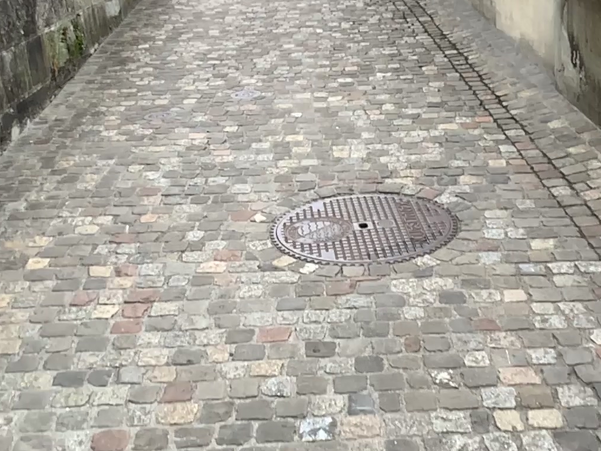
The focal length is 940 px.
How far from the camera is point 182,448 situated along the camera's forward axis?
2.43m

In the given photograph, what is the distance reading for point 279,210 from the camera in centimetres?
398

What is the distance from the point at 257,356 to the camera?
2851 mm

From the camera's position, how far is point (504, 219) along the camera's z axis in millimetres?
3708

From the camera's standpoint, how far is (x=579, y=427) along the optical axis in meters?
2.40

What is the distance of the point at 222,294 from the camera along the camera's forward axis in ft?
10.7

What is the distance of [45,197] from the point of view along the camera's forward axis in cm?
433

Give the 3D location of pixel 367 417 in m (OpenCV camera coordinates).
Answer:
(0.18, 0.51, 2.50)

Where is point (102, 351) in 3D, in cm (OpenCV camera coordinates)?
(-61, 39, 293)

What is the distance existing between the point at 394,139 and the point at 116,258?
1.74 meters

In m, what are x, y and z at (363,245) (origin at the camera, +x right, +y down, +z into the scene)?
(0.24, 0.08, 3.58)

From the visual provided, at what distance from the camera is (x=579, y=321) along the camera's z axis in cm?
291

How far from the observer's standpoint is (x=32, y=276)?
3500mm
